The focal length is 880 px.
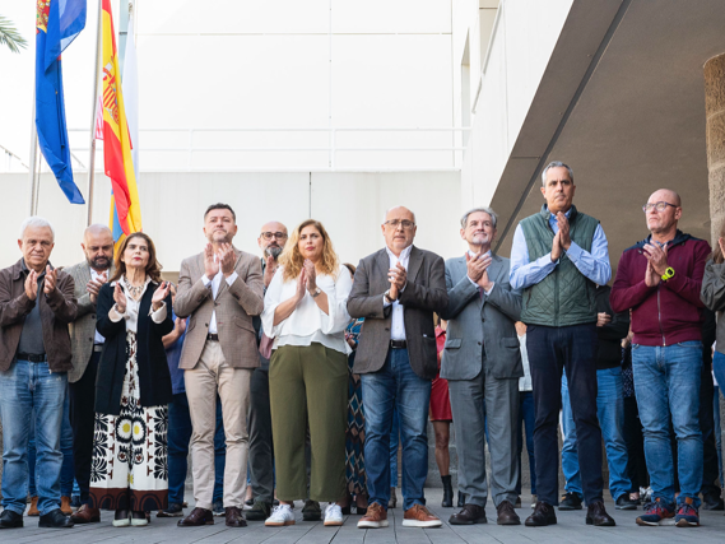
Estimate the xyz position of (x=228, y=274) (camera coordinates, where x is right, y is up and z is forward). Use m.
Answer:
(-0.76, -0.01, 5.00)

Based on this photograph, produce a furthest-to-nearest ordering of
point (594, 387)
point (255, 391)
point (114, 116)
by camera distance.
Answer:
point (114, 116) > point (255, 391) > point (594, 387)

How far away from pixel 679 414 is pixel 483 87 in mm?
6743

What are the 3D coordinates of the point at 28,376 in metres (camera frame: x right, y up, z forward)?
(-1.93, -0.61, 5.11)

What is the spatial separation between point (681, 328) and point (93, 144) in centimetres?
628

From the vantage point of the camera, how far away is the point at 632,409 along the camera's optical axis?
7.20 meters

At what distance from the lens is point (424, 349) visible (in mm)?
4940

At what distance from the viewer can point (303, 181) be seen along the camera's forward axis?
13.4 m

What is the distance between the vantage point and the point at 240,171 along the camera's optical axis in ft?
44.0

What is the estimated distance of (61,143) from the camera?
8508 millimetres

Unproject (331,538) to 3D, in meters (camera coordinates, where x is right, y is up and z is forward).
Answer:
(-0.14, -1.24, 4.10)

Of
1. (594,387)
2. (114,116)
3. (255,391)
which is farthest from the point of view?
(114,116)

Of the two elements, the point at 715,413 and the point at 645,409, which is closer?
the point at 645,409

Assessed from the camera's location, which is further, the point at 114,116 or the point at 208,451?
the point at 114,116

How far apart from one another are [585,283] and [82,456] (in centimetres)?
336

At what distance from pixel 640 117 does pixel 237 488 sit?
15.5 ft

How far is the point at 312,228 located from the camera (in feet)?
17.1

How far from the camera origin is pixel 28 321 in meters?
5.18

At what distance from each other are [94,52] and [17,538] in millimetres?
7045

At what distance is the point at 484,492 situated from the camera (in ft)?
16.0

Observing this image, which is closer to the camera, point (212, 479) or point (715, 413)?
point (212, 479)

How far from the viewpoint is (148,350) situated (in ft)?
17.0

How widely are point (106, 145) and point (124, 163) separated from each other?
11.4 inches
